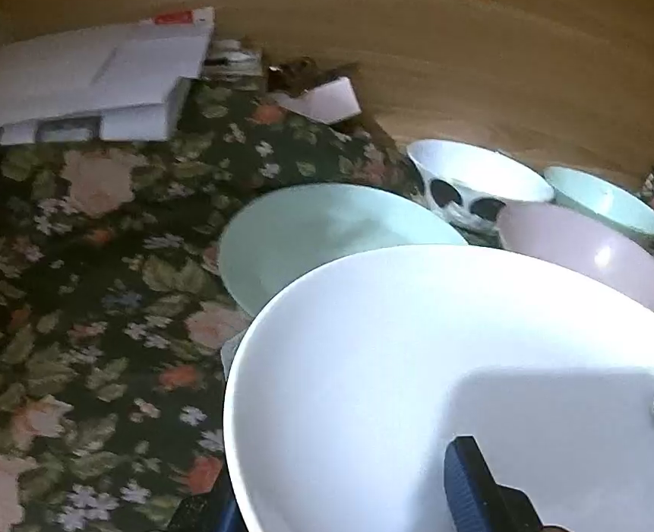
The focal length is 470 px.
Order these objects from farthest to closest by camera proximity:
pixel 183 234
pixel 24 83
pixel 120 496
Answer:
pixel 183 234 → pixel 24 83 → pixel 120 496

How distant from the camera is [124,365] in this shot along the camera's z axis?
0.237m

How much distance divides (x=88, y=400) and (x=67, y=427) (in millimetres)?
20

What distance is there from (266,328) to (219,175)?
0.226m

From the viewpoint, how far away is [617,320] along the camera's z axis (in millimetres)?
169

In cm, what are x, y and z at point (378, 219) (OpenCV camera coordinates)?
(4.2, -3.9, 38.0)

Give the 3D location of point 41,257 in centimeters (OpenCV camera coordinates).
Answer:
(-21.5, -1.4, 30.3)

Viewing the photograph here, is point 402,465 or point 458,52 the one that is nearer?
point 402,465

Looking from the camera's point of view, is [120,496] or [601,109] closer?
[120,496]

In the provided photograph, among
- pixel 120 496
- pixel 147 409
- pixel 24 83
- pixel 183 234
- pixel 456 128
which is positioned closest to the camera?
pixel 120 496

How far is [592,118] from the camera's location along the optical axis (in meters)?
0.463

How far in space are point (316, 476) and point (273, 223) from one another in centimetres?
26.4

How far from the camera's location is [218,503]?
0.278 ft

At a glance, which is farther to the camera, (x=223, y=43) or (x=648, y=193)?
(x=648, y=193)

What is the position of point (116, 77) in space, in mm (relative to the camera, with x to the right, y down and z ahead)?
(-127, -117, 246)

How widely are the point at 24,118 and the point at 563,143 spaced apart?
52.3 centimetres

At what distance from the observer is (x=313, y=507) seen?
0.315 ft

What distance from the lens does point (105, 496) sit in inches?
6.84

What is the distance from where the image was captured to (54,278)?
286mm

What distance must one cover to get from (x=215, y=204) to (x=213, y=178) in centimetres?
3.5

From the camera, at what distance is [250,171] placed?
0.342 metres

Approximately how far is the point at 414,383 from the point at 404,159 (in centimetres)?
32.6

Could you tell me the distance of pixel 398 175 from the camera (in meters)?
0.431
